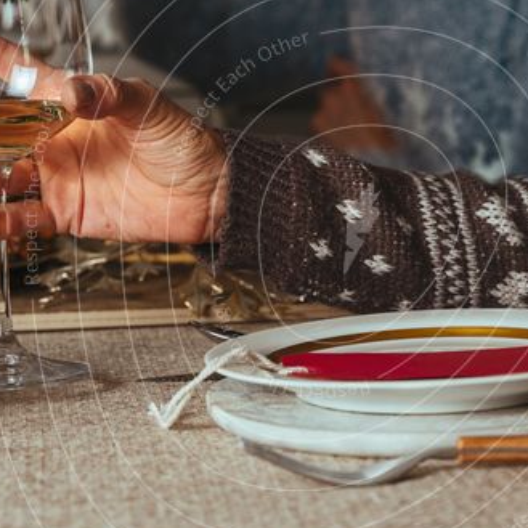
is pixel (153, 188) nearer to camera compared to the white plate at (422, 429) no
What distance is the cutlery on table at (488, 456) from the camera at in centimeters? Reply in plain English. I'd estimate 81.6 cm.
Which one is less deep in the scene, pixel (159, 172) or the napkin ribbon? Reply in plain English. The napkin ribbon is closest.
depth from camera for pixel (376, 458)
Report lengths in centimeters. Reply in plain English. It's roughly 82.9 cm from the lens.
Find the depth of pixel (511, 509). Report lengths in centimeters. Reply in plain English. Pixel (511, 509) sits about 78.4 cm away.
